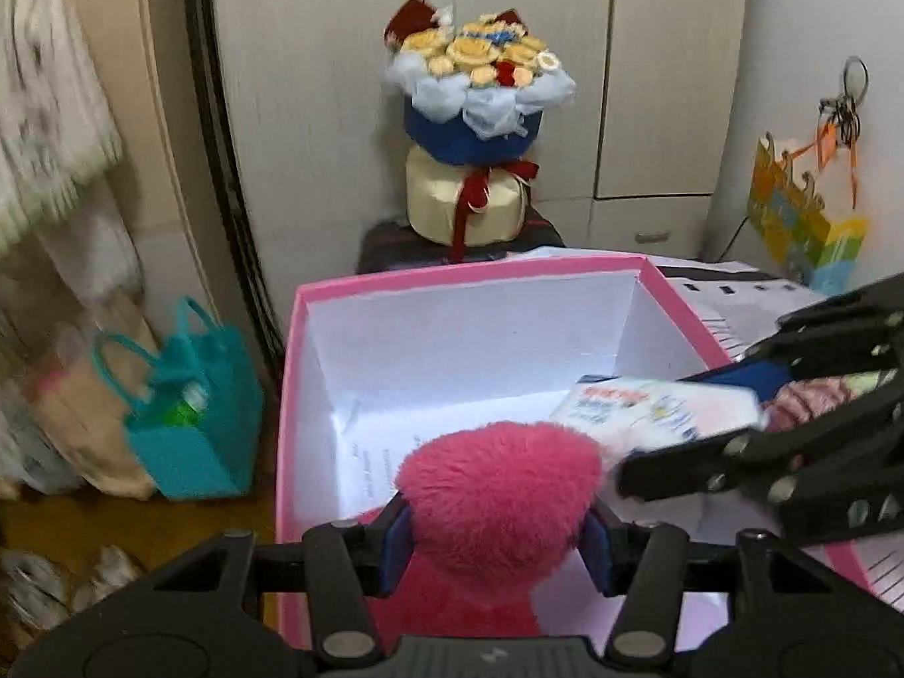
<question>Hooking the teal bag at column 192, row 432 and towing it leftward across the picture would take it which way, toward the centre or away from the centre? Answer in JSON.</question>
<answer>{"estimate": "away from the centre"}</answer>
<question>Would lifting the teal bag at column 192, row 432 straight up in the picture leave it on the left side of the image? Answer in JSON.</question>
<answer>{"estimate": "yes"}</answer>
